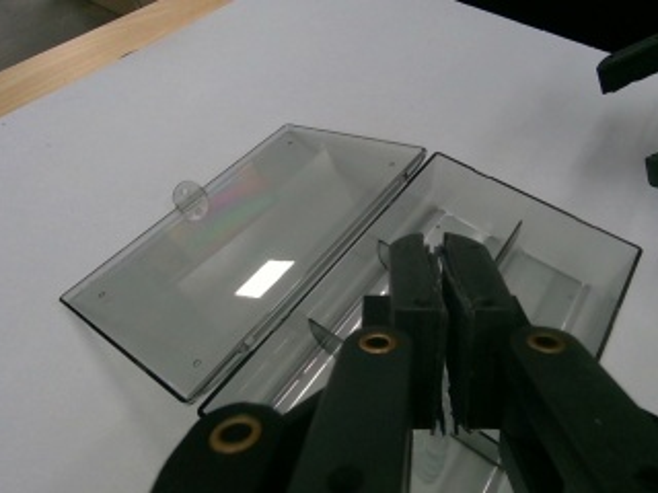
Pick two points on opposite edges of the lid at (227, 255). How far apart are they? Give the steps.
True size: about 20.1 cm
Opposite edges: (126, 352), (354, 136)
Size in pixels = sqrt((354 - 126)^2 + (352 - 136)^2) = 314 px
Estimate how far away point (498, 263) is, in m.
0.255
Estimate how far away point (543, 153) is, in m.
0.330
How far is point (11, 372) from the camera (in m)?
0.217
